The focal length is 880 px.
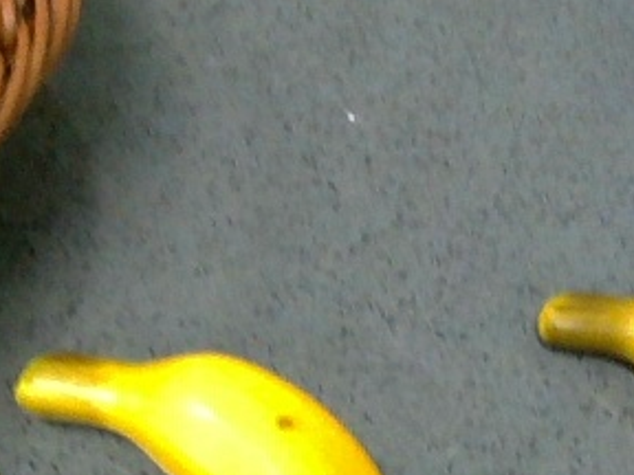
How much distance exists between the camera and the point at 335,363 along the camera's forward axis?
9.77 inches

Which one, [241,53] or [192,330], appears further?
[241,53]

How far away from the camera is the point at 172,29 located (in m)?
0.315

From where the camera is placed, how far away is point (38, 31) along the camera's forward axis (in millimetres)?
207

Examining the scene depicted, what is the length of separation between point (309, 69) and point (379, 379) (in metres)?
0.122

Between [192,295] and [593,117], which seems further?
[593,117]

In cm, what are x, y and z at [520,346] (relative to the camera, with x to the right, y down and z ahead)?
(6.0, 3.2, 26.1)

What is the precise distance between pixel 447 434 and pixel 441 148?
0.341 ft

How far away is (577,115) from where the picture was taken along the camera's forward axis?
323 mm

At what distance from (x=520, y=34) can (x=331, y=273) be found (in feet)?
0.458

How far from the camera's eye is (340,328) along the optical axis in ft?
0.835

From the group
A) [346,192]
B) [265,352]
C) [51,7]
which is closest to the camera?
[51,7]

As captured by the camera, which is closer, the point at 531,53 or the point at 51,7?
the point at 51,7

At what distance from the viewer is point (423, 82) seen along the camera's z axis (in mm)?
319

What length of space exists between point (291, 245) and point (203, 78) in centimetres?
7.4

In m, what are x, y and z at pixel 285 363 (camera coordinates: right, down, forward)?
(-0.009, 0.036, 0.245)

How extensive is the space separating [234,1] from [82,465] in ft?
0.609

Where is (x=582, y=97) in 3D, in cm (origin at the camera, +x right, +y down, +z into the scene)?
(9.7, -5.1, 32.9)

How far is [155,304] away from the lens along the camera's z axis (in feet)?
0.817

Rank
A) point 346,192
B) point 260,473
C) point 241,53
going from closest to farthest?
1. point 260,473
2. point 346,192
3. point 241,53

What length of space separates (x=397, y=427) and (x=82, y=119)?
0.141m

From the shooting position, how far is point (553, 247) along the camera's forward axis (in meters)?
0.285

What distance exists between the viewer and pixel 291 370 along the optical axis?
24.4 cm
